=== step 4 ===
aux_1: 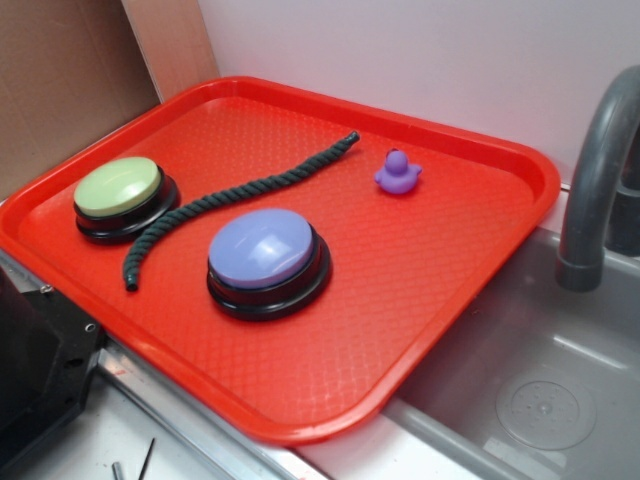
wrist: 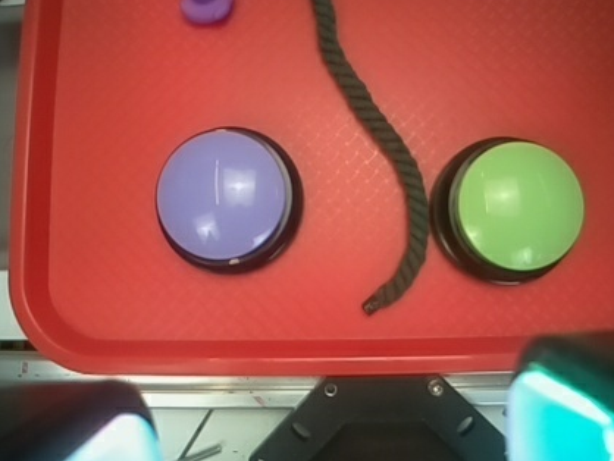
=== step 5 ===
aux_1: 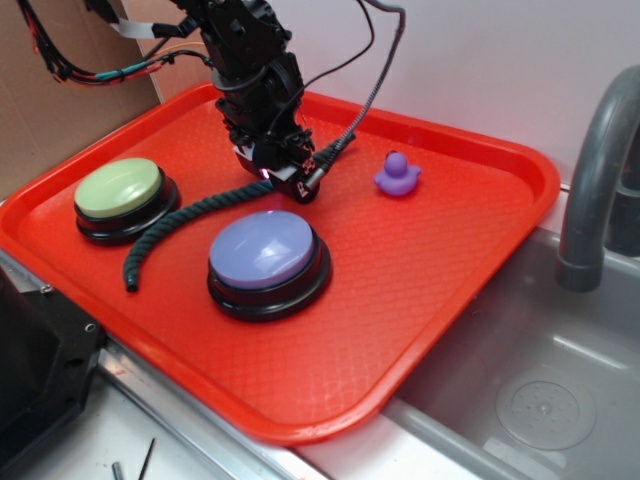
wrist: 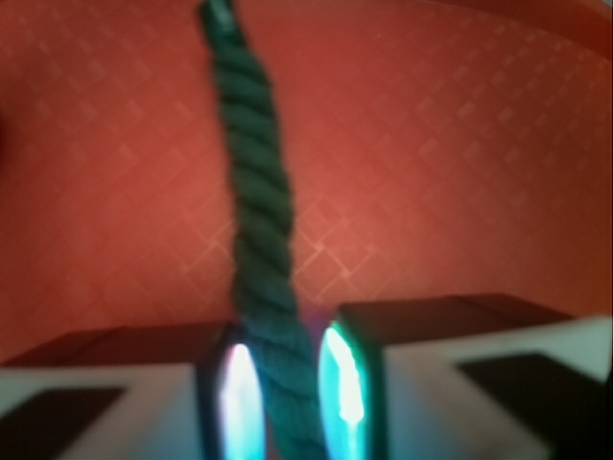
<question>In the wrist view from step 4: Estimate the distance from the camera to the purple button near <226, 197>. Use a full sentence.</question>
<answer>From where the picture was taken, the purple button near <226, 197> is about 285 millimeters away.</answer>
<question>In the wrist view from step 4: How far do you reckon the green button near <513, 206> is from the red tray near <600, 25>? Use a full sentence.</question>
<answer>Between the green button near <513, 206> and the red tray near <600, 25>, the distance is 151 millimeters.</answer>
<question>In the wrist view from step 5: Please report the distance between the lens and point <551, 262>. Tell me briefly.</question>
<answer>Looking through the camera, point <551, 262> is about 78 millimeters away.</answer>
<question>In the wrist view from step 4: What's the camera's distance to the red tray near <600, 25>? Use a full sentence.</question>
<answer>The red tray near <600, 25> appears at a camera distance of 307 millimeters.</answer>
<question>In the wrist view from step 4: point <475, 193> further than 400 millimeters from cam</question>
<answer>No</answer>
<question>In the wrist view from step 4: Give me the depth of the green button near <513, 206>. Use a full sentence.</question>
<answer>The camera is separated from the green button near <513, 206> by 273 millimeters.</answer>
